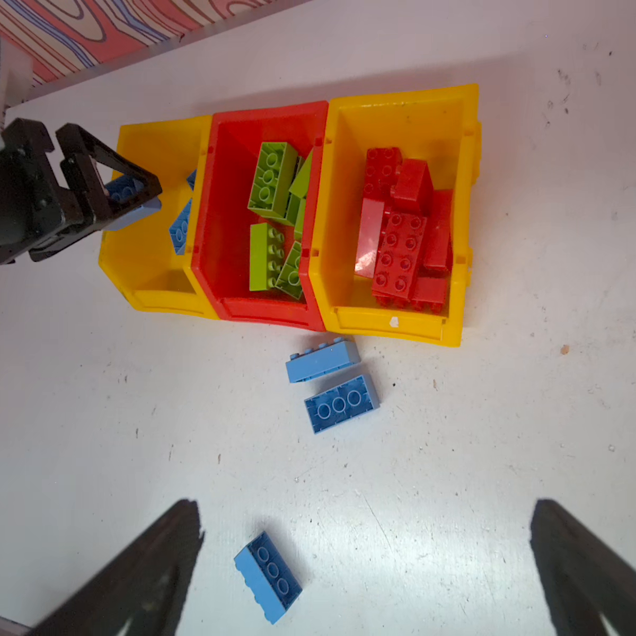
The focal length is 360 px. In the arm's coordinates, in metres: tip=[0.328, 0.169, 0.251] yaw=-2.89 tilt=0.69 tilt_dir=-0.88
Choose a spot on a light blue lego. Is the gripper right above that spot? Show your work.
Light blue lego: at (323, 361)
Going straight down, the gripper lands at: (448, 417)
Gap right in the image ≈ -0.107 m
Gap up in the image ≈ 0.047 m
Image right, in the arm's axes = (cos(yaw), sin(yaw)) = (cos(-2.89), sin(-2.89)) = (-0.969, -0.249)
Image up, in the arm's axes = (-sin(yaw), cos(yaw)) = (0.249, -0.969)
Move = gap right × image right + gap up × image up = -0.107 × (-0.969, -0.249) + 0.047 × (0.249, -0.969) = (0.115, -0.019) m
Target = tip + move = (0.328, 0.169) + (0.115, -0.019) = (0.443, 0.150) m
Distance to move = √(0.115² + (-0.019)²) = 0.117 m
Lined up (within 0.02 m)? 0.117 ≥ 0.02, so no
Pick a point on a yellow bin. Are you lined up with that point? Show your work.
Yellow bin: at (425, 122)
Going straight down, the gripper lands at: (448, 417)
Gap right in the image ≈ -0.003 m
Gap up in the image ≈ 0.226 m
Image right, in the arm's axes = (cos(yaw), sin(yaw)) = (cos(-2.89), sin(-2.89)) = (-0.969, -0.249)
Image up, in the arm's axes = (-sin(yaw), cos(yaw)) = (0.249, -0.969)
Move = gap right × image right + gap up × image up = -0.003 × (-0.969, -0.249) + 0.226 × (0.249, -0.969) = (0.059, -0.218) m
Target = tip + move = (0.328, 0.169) + (0.059, -0.218) = (0.387, -0.049) m
Distance to move = √(0.059² + (-0.218)²) = 0.226 m
Lined up (within 0.02 m)? 0.226 ≥ 0.02, so no
